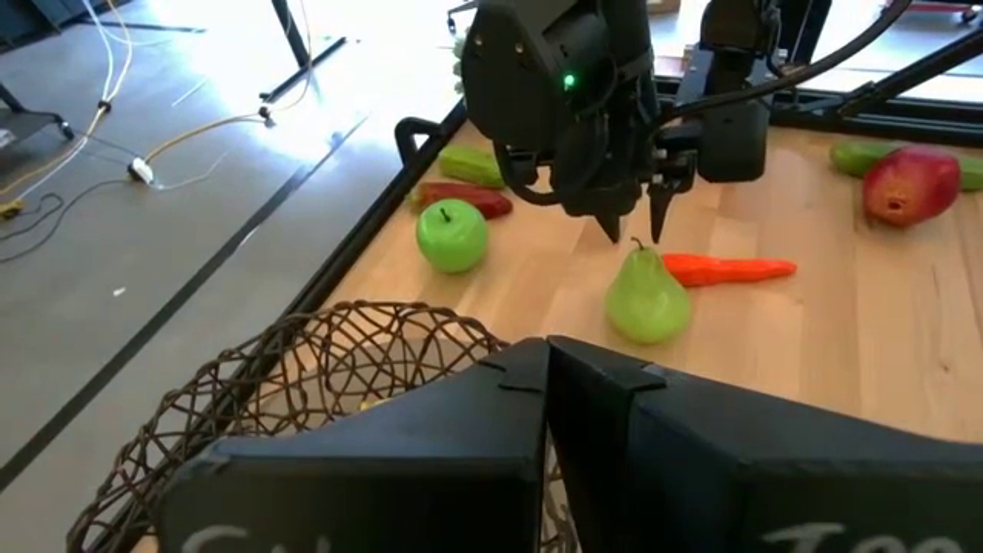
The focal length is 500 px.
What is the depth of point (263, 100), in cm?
291.7
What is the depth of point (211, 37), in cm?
372.6
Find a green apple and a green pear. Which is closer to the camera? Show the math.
Green apple: pixel (452, 228), depth ~ 55.9 cm
Green pear: pixel (647, 300), depth ~ 46.9 cm
Compare the depths: 46.9 < 55.9
Answer: green pear
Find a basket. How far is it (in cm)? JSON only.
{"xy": [340, 358], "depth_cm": 46.9}
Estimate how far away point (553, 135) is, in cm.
28.0
